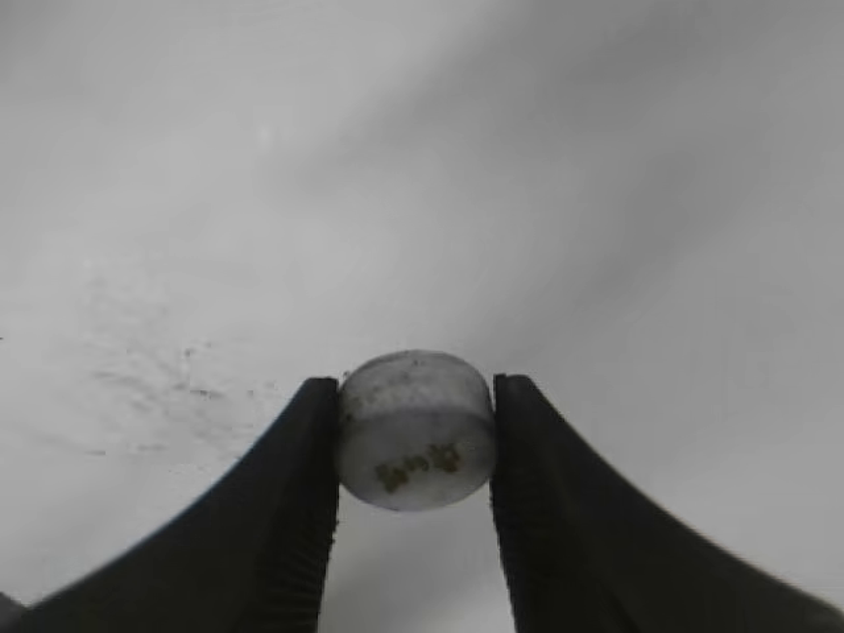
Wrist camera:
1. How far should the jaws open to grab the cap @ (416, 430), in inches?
About 1.0 in
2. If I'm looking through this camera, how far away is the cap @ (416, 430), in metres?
About 0.108 m
